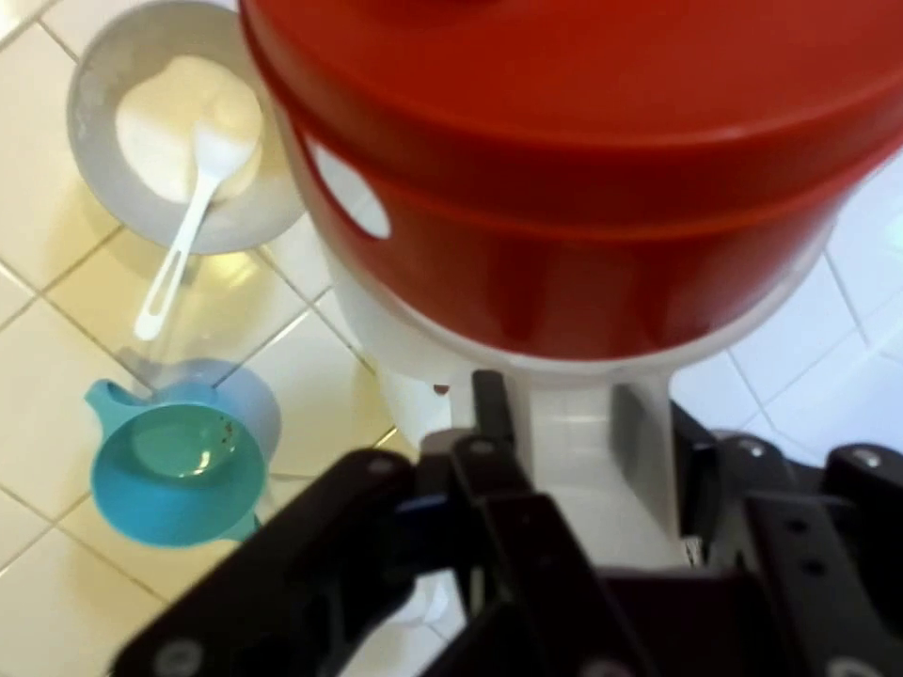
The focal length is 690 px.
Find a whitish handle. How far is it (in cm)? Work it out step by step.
Pixel: (150, 321)
Opposite edges: (142, 338), (211, 176)
Size in pixels = √((211 − 142)² + (338 − 176)²) = 176 px
Actual size ≈ 9.5 cm
Depth = focal length × actual size / size in pixels = 690 × 9.5 / 176 = 37.2 cm
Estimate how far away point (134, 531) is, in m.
0.41
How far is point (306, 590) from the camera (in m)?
0.09
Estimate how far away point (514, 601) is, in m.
0.08
